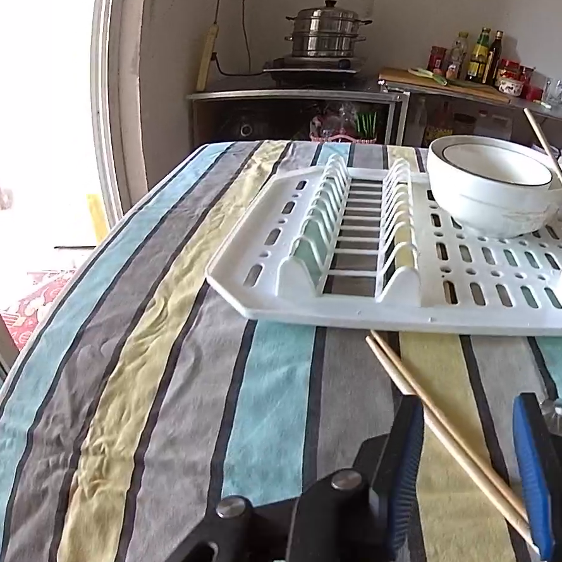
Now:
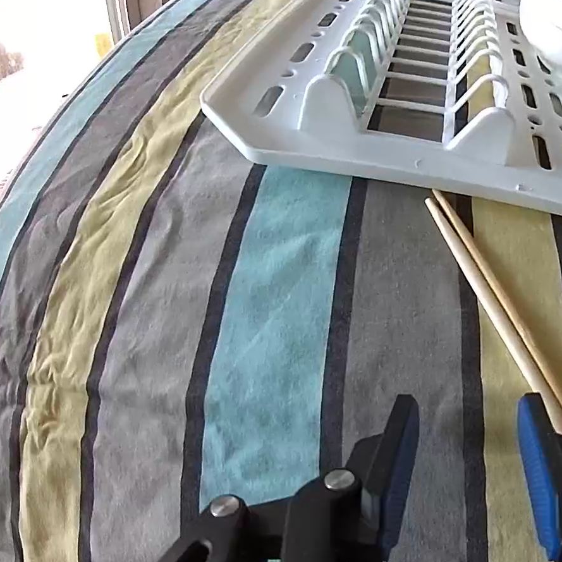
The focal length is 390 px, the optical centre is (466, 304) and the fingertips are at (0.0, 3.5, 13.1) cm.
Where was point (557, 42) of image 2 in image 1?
[458, 204]
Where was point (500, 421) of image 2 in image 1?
[426, 474]
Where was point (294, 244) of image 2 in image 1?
[280, 371]
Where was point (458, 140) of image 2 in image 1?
[384, 294]
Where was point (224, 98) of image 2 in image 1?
[221, 273]
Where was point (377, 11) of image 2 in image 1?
[323, 201]
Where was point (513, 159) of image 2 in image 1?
[426, 302]
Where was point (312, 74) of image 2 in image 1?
[281, 256]
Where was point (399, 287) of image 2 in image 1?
[351, 394]
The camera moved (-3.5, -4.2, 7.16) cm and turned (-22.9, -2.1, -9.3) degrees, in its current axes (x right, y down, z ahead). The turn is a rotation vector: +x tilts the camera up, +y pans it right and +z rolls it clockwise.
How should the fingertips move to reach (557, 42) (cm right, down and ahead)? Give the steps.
Match in image 1: (458, 204)
Lens distortion: too large to triangulate
Depth by eye ≈ 22.4 cm
Right of the camera ≈ 6.4 cm
Down from the camera ≈ -18.5 cm
Offset = (right, down, depth) − fingertips = (6.4, -18.5, 22.4) − (0.0, 3.5, 13.1) = (6.4, -22.0, 9.3) cm
Is that point where the fingertips would close? no
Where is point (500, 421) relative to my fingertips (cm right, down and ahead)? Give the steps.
Match in image 1: (426, 474)
Lens distortion: large, but it has little effect on this depth
With the camera's turn undone = (426, 474) rotated by (22.9, 2.1, 9.3) degrees = (431, 302)
Disparity in y = 302 − 421 = -119 px
Pixels from centre = 302 − 304 = -2 px
Depth = (focal length × move down − pixels from centre × move ahead) / disparity = (390 × (-4.2) − (-2) × 7.16) / (-119) = (-1638 − (-14.32)) / (-119) = -1623.68 / (-119) = 13.6 cm
Right of the camera ≈ 1.3 cm
Down from the camera ≈ 4.3 cm
Offset = (right, down, depth) − fingertips = (1.3, 4.3, 13.6) − (0.0, 3.5, 13.1) = (1.3, 0.8, 0.5) cm
Is that point where the fingertips would close? yes
